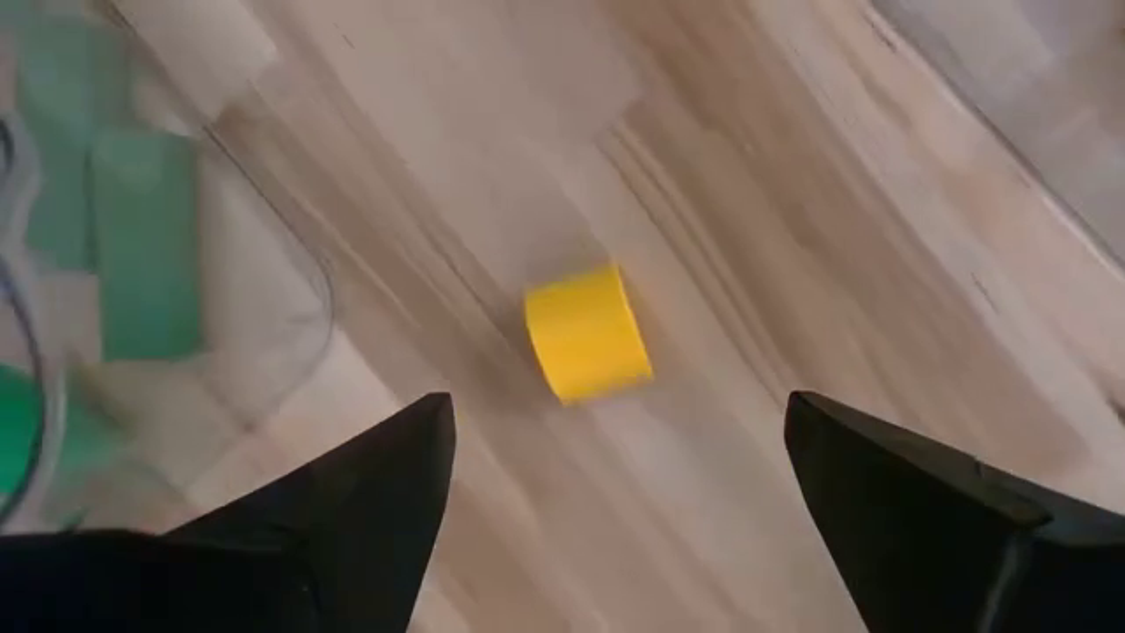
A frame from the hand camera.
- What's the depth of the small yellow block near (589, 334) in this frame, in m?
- 0.165 meters
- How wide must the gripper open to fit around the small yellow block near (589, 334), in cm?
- 3.0 centimeters
